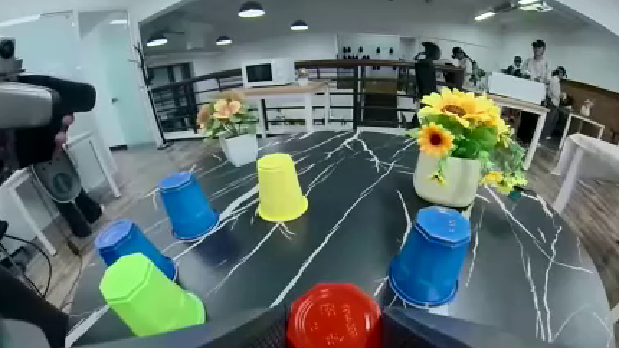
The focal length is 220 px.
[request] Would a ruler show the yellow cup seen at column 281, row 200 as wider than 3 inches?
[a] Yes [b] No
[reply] [b] No
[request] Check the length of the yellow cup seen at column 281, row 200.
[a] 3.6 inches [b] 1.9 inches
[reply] [a] 3.6 inches
